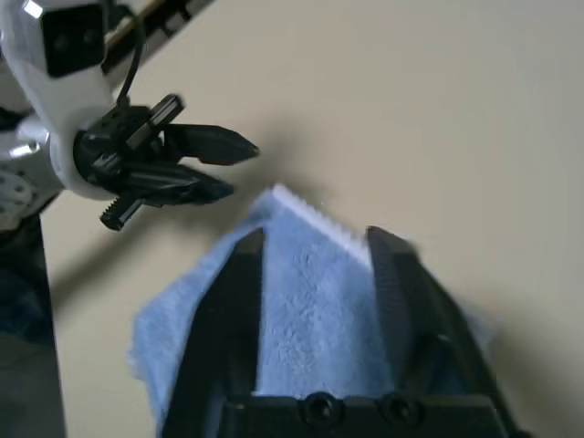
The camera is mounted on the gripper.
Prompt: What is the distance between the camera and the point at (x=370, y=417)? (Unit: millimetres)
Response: The point at (x=370, y=417) sits 63 millimetres from the camera.

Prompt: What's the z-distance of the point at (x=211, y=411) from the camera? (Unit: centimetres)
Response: From the viewpoint of this photo, the point at (x=211, y=411) is 6.7 centimetres away.

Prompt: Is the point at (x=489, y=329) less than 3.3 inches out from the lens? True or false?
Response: False.

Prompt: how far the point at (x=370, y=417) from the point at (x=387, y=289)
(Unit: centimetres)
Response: The distance from the point at (x=370, y=417) to the point at (x=387, y=289) is 4.5 centimetres.

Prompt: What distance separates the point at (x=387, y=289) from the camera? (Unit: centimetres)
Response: The distance from the camera to the point at (x=387, y=289) is 10.3 centimetres.

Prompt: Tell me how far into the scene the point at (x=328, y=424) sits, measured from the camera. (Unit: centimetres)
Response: The camera sees the point at (x=328, y=424) at a depth of 6.2 centimetres.

